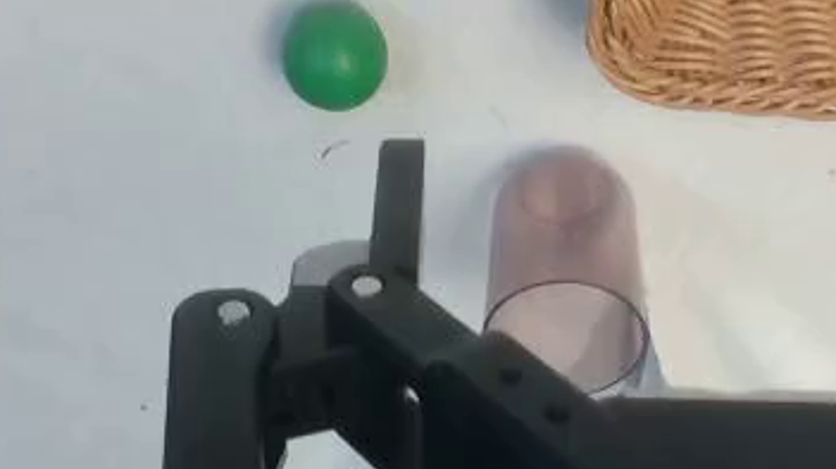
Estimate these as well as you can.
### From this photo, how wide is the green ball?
0.042 m

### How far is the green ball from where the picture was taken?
0.576 m

